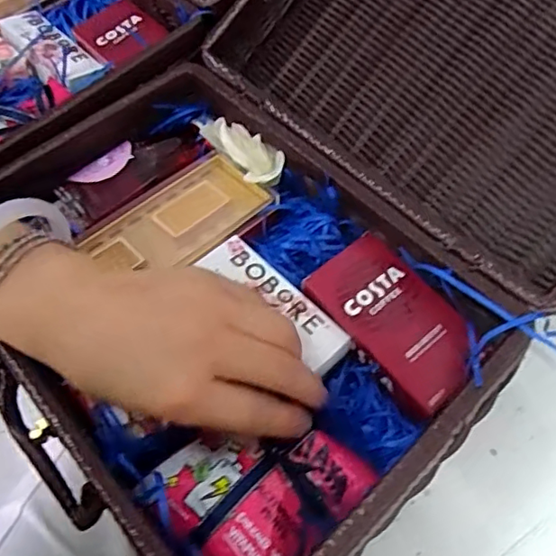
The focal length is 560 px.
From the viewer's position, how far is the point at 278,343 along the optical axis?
27.2 centimetres

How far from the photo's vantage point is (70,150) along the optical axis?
0.389 metres

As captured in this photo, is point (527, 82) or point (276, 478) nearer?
point (276, 478)

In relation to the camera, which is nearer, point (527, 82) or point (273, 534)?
point (273, 534)

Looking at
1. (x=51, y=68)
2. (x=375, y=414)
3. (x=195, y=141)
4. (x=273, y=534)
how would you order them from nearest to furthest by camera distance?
(x=273, y=534) → (x=375, y=414) → (x=195, y=141) → (x=51, y=68)

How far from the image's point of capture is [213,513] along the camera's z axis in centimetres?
28.5

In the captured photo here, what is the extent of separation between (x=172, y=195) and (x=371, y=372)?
0.592ft

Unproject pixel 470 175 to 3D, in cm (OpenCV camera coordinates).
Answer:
(12.7, -6.8, 35.9)

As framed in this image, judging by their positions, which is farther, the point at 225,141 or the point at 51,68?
the point at 51,68

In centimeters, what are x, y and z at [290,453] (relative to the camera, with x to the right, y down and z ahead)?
(0.7, 9.2, 30.1)

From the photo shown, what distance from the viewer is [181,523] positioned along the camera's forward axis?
286 mm

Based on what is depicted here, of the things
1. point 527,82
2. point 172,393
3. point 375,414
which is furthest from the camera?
point 527,82

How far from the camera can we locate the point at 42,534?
1.700ft

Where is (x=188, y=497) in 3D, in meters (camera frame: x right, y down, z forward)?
(-0.044, 0.109, 0.288)

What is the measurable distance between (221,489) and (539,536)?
17.8 centimetres

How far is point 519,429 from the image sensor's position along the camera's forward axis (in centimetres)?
33.7

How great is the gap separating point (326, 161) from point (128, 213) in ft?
0.450

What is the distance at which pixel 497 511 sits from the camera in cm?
31.8

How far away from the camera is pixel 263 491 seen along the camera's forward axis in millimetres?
288

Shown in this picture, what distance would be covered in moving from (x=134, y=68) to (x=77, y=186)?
9.8cm

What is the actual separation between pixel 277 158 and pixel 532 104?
169mm

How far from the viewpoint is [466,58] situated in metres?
0.371

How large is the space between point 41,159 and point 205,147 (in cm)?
11.1
